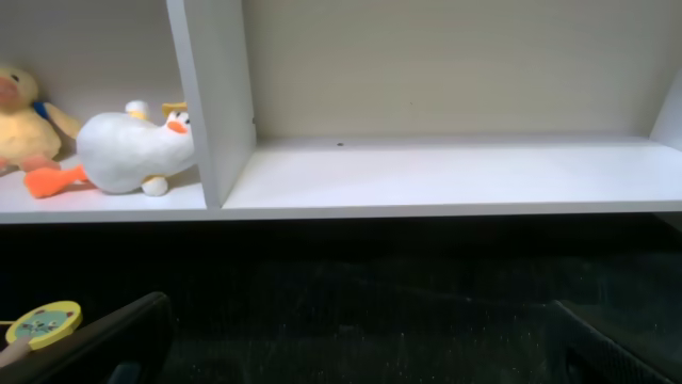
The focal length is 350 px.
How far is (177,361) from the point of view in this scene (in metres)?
0.276

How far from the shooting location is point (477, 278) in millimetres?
352

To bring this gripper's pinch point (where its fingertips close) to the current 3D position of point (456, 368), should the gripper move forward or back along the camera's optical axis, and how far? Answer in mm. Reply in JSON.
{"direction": "forward", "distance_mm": 167}

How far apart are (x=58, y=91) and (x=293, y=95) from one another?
0.286 m

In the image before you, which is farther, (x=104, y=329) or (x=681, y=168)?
(x=681, y=168)

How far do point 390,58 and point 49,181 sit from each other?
15.68 inches

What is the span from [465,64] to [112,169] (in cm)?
42.2

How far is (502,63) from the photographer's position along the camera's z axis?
45.5cm

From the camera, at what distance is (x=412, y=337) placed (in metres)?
0.293

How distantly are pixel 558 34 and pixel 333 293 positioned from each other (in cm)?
42.7

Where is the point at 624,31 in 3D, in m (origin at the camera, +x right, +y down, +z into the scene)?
(0.363, -0.208, 0.441)

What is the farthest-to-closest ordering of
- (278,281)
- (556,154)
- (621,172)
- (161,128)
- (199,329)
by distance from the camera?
(556,154) → (621,172) → (278,281) → (161,128) → (199,329)

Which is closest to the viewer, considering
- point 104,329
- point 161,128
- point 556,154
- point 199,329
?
point 104,329

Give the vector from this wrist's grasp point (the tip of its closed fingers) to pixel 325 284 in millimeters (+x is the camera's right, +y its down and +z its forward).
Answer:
(-14, 59, 251)

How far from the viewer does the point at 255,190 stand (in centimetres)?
34.5

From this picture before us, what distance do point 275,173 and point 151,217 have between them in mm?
127

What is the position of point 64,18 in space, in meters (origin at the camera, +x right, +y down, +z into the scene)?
(-0.309, -0.199, 0.390)

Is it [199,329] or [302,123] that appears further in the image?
[302,123]

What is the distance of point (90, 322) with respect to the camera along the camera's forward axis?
1.018 ft

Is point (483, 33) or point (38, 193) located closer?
point (38, 193)

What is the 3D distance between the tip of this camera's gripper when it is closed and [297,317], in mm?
231

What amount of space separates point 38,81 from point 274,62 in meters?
0.281

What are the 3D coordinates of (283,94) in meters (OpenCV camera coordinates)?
(-0.073, -0.134, 0.462)

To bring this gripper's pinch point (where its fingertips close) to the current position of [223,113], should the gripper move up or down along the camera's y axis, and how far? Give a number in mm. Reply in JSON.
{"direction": "up", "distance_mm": 106}

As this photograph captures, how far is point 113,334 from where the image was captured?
0.078 meters

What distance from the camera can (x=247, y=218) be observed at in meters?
0.316

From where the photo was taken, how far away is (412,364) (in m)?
0.271
